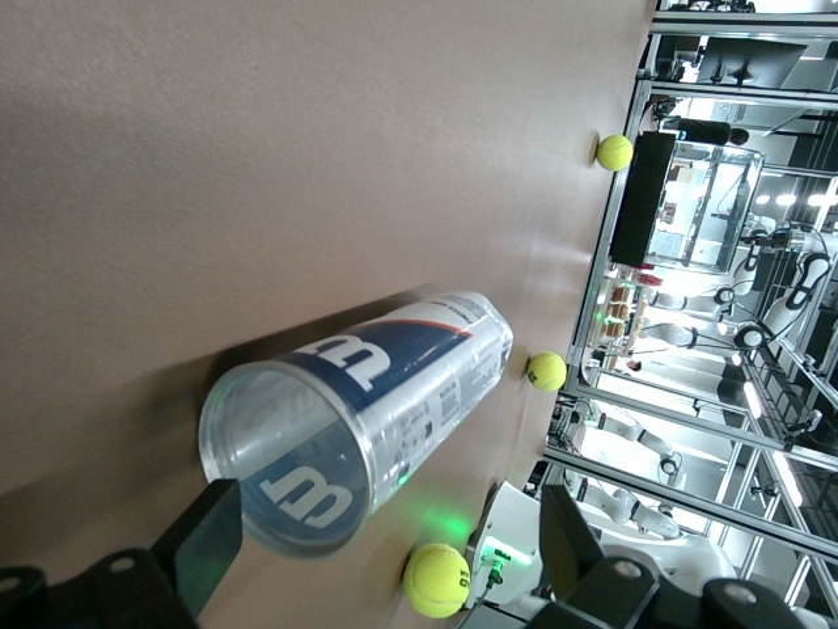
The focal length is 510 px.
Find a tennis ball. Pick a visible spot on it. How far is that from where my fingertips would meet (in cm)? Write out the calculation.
Where the fingertips would meet: pixel (391, 512), depth ≈ 16.4 cm
Tennis ball: pixel (437, 577), depth ≈ 48.2 cm
Ahead = object depth − fingertip depth = 48.2 − 16.4 = 31.8 cm
Right of the fingertips ≈ 2.5 cm
Down from the fingertips ≈ 18.3 cm
Total distance = √(ahead² + right² + down²) = √(31.8² + 2.5² + 18.3²) = 36.8 cm
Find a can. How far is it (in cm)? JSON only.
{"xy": [324, 426], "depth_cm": 20.0}
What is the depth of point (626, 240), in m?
1.963
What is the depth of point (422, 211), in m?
0.329
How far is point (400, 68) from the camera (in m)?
0.260
